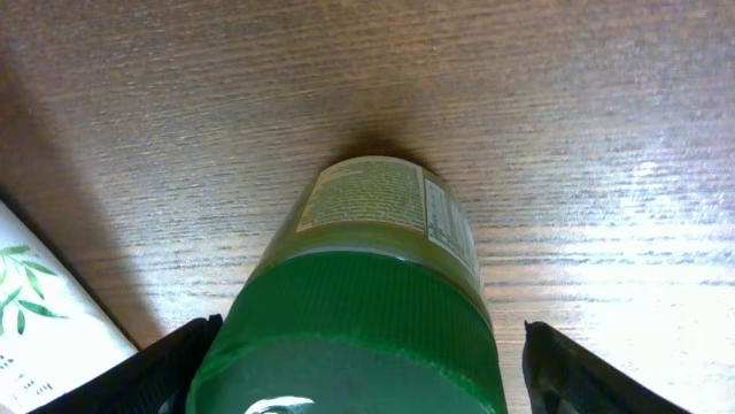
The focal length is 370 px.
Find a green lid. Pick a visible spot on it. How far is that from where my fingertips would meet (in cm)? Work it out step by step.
Where the fingertips would meet: pixel (363, 342), depth ≈ 9.5 cm
Green lid: pixel (353, 335), depth ≈ 6.6 cm
Ahead = object depth - fingertip depth = 6.6 - 9.5 = -2.9 cm
Right of the fingertips ≈ -0.2 cm
Down from the fingertips ≈ -1.2 cm
Straight-line distance = √(ahead² + right² + down²) = √((-2.9)² + (-0.2)² + (-1.2)²) = 3.1 cm
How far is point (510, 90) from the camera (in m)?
0.116
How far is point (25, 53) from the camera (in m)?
0.130
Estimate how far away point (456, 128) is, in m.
0.124
